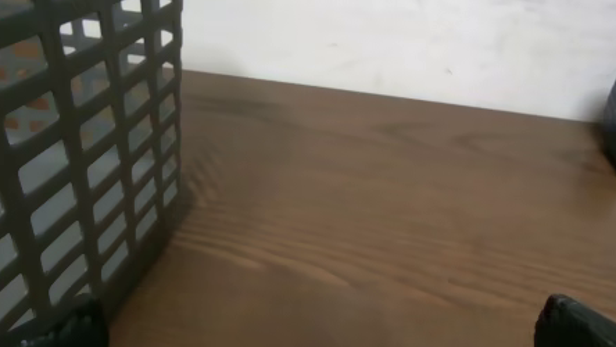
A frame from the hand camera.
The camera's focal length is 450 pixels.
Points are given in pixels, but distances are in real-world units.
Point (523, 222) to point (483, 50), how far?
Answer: Approx. 258 millimetres
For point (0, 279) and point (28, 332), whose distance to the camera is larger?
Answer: Point (0, 279)
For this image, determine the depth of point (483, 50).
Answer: Approx. 555 millimetres
